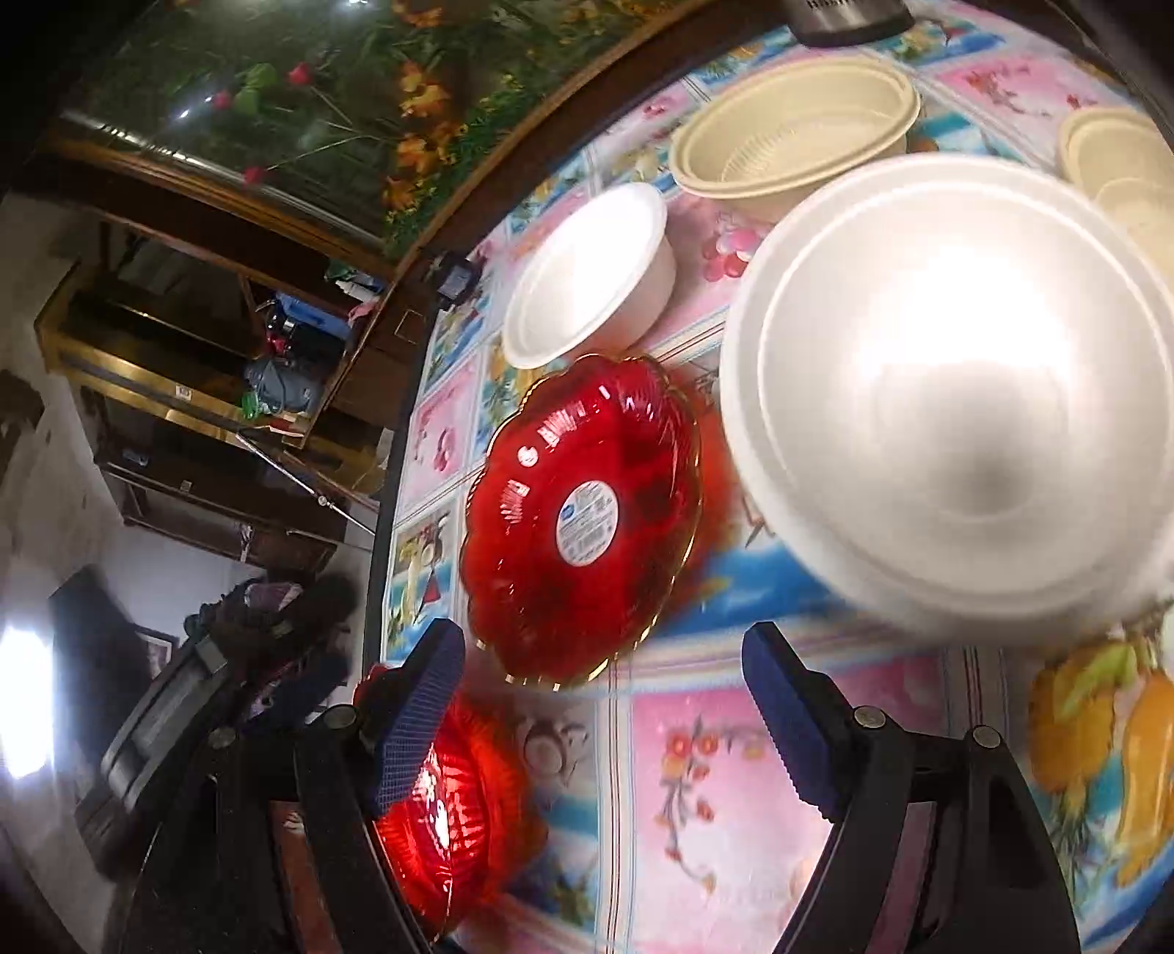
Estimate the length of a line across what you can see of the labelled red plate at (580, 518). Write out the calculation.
Physical span ≈ 14.9 cm
Edge pixels: (514, 679), (648, 358)
Apparent span = sqrt((648 - 514)^2 + (679 - 358)^2) = 348 px
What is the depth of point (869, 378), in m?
0.135
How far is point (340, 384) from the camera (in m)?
1.412
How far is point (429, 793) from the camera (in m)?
0.183
